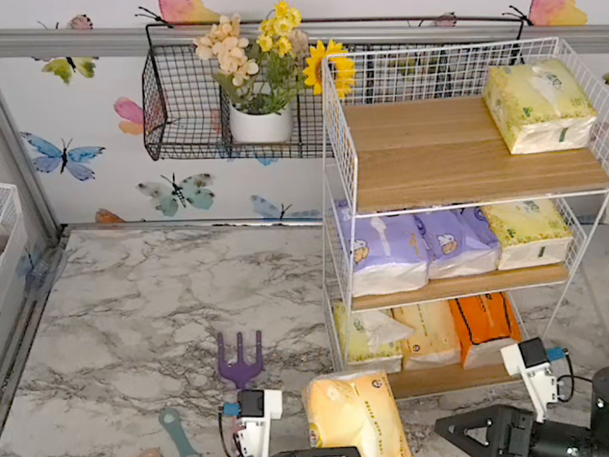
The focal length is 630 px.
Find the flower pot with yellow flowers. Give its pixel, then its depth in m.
(257, 71), 0.867 m
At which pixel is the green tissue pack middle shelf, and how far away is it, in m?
(538, 233), 0.801 m
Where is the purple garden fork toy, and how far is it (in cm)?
(241, 372), 102.9 cm
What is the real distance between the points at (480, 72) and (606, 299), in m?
0.522
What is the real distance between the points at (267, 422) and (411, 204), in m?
0.282
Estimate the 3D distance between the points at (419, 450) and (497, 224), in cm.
35.6
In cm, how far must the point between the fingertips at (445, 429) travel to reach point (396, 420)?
5.8
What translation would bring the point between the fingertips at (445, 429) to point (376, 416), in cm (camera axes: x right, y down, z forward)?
-8.0, -1.8, -1.6
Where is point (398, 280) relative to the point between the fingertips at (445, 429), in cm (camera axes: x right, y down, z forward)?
-4.5, -17.1, 6.1
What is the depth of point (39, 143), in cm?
111.6
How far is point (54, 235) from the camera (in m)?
1.250
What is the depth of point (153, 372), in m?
1.029
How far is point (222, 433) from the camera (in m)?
0.676
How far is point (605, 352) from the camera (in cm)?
105.3
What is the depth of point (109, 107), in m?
1.060
